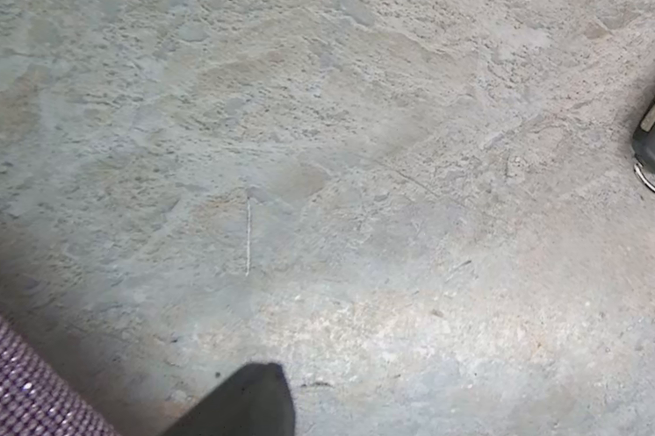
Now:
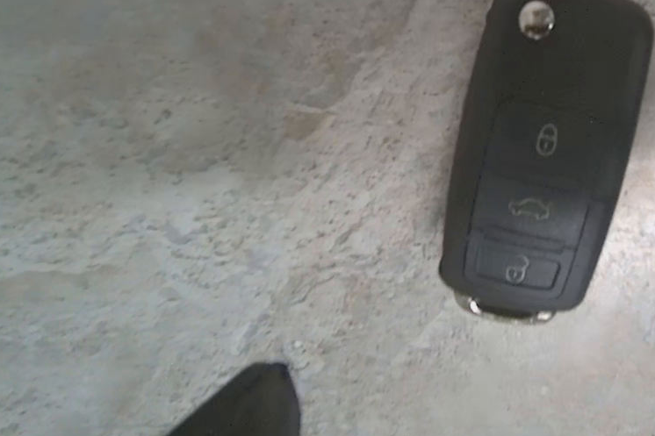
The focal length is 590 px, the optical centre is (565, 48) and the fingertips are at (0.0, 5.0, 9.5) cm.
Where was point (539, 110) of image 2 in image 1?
out of view
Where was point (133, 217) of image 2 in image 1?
[481, 34]
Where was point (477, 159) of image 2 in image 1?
out of view
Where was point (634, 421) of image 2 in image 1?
out of view
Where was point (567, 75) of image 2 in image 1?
out of view
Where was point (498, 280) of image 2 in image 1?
out of view
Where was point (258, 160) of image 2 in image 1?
[563, 38]
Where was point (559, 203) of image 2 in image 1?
out of view
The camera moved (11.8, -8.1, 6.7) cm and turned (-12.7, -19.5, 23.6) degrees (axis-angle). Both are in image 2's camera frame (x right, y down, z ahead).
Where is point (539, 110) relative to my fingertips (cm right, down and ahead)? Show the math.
Same point in image 1: out of view, so can't triangulate
Estimated depth ≈ 10.8 cm
Right of the camera = (x - centre x) × depth / focal length = (539 - 565) × 10.8 / 590 = -0.5 cm
Down from the camera = (y - centre y) × depth / focal length = (110 - 48) × 10.8 / 590 = 1.1 cm
From the fingertips = (right, down, depth) - fingertips = (-0.5, 1.1, 10.8) - (0.0, 5.0, 9.5) = (-0.5, -3.9, 1.3) cm
Between the fingers? no
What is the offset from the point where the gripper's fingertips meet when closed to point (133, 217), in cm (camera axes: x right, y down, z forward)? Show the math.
Same point in image 1: (481, 34)
Lens distortion: small
Without the rotation = (481, 34) rotated by (12.7, 19.5, -23.6) degrees = (653, -103)
Parallax in x = 653 - 133 = 520 px
Pixels from centre = 653 - 565 = 88 px
Depth = (focal length × move right - pixels from centre × move ahead) / parallax = (590 × 11.8 - 88 × 6.7) / 520 = (6962 - 589.6) / 520 = 6372.4 / 520 = 12.3 cm
Right of the camera ≈ -9.0 cm
Down from the camera ≈ 3.3 cm
From the fingertips = (right, down, depth) - fingertips = (-9.0, 3.3, 12.3) - (0.0, 5.0, 9.5) = (-9.0, -1.7, 2.8) cm
Between the fingers? no
